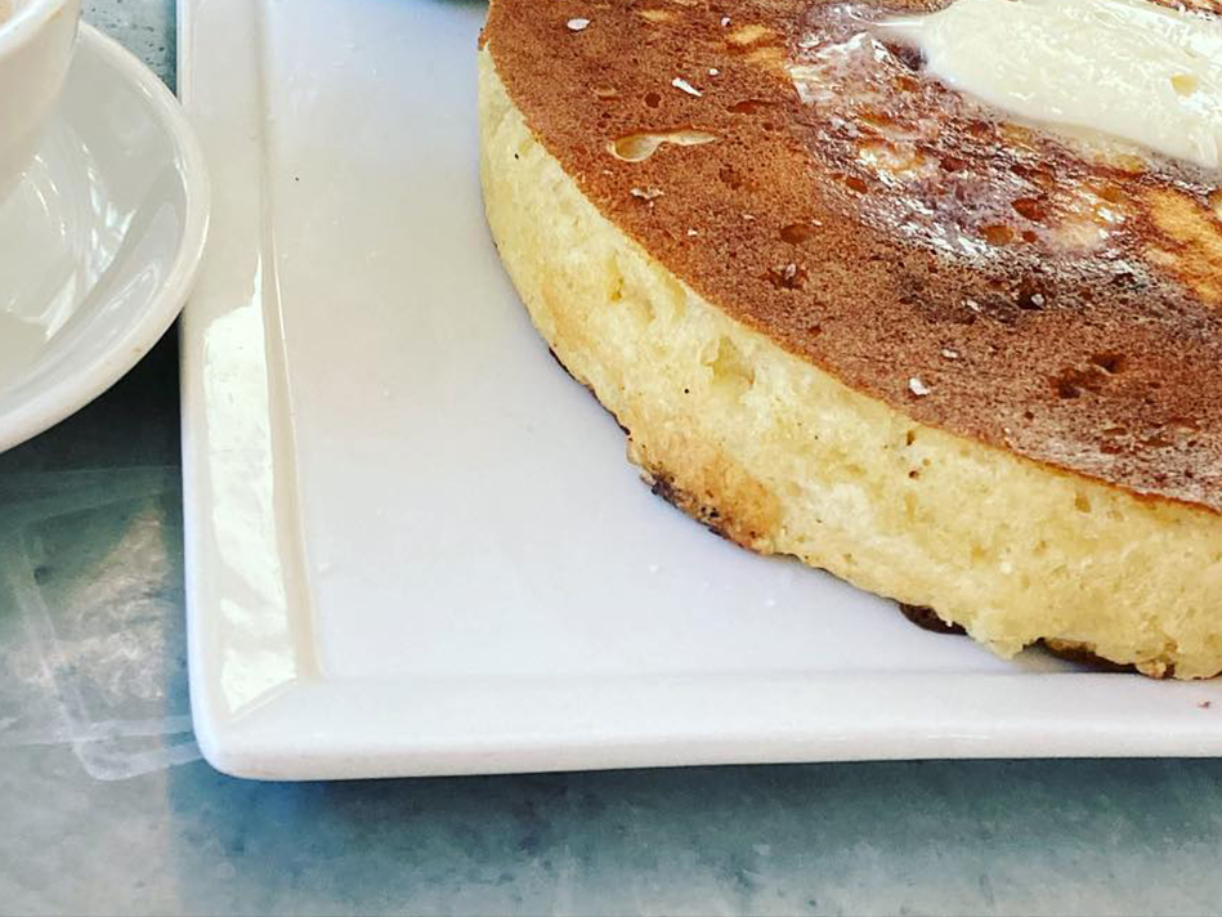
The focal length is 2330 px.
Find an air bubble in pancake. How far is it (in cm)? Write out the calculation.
Position in the image: (654, 141)
Edge pixels: (608, 150), (716, 135)
Size in pixels = sqrt((716 - 608)^2 + (150 - 135)^2) = 109 px
Physical size: about 1.5 cm
Distance = focal length * physical size / size in pixels = 2330 * 1.5 / 109 = 32.1 cm
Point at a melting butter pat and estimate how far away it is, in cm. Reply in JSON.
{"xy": [1129, 77], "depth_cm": 33.9}
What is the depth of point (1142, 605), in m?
0.28
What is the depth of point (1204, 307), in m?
0.30
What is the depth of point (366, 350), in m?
0.31
